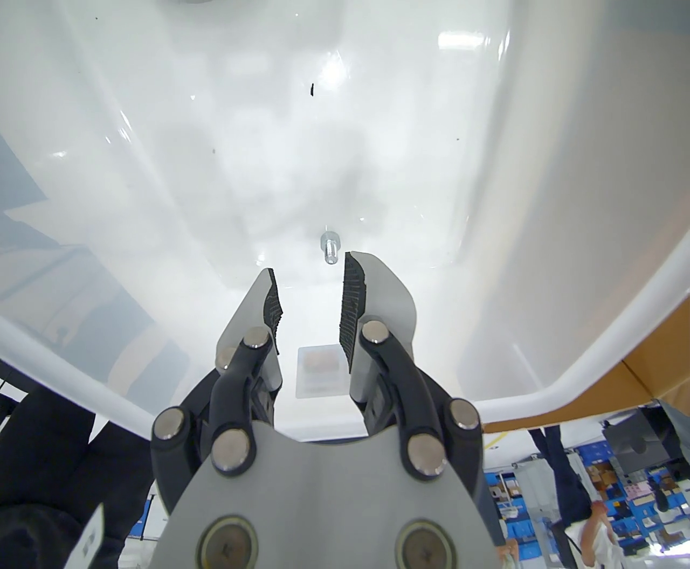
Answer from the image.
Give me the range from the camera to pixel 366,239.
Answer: Looks like 16.7 cm.
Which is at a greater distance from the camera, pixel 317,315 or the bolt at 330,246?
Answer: It would be pixel 317,315.
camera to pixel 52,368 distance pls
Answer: Pixel 52,368 sits about 8.0 cm away.
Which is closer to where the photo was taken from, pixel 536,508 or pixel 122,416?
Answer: Pixel 122,416 is the nearer one.
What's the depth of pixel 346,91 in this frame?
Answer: I'd say 11.1 cm.
